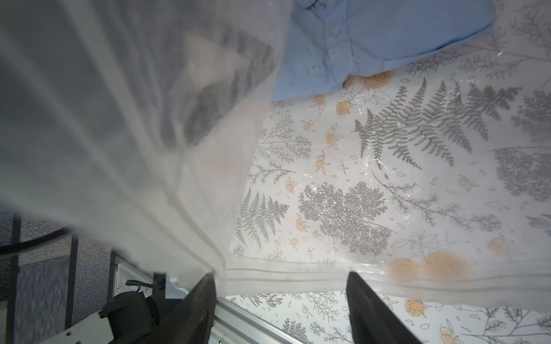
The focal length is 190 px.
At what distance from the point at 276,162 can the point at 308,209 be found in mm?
89

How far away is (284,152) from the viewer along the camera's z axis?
32.0 cm

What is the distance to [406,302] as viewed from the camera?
0.234 m

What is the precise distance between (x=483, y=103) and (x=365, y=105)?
118 millimetres

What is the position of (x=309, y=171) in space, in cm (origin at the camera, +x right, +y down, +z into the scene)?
(5.1, -0.2, 29.8)

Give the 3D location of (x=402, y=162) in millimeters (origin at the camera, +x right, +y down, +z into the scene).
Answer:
(157, -13, 241)

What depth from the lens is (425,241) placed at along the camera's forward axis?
22.8 centimetres

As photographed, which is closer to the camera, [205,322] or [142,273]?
[205,322]

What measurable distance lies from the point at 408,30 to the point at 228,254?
0.424 metres

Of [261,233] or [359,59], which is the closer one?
[359,59]

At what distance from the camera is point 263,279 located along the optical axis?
13.01 inches

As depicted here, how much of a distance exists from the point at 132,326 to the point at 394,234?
0.424 meters

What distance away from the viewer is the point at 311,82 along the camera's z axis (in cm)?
30.1

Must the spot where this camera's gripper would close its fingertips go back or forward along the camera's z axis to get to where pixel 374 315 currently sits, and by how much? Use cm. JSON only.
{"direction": "back", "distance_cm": 2.7}

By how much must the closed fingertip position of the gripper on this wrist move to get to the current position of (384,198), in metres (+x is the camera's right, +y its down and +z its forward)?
(0.138, -0.020, 0.154)

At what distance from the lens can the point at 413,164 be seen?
236mm

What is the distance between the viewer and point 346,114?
0.275 meters

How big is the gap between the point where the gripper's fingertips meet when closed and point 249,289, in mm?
291

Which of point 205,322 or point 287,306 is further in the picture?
point 287,306

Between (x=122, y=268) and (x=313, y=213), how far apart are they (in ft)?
1.957

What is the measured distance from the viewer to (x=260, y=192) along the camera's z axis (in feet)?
1.114

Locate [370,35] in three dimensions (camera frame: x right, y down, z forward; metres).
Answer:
(0.127, -0.175, 0.261)

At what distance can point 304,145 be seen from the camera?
303 millimetres

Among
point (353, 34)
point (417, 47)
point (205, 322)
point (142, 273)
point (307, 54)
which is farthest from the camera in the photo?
point (142, 273)

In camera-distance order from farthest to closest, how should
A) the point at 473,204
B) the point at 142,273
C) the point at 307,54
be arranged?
the point at 142,273 > the point at 307,54 > the point at 473,204

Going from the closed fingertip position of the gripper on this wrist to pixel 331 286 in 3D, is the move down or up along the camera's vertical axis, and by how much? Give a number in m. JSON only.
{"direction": "down", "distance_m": 0.101}

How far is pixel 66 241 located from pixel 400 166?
76.0 centimetres
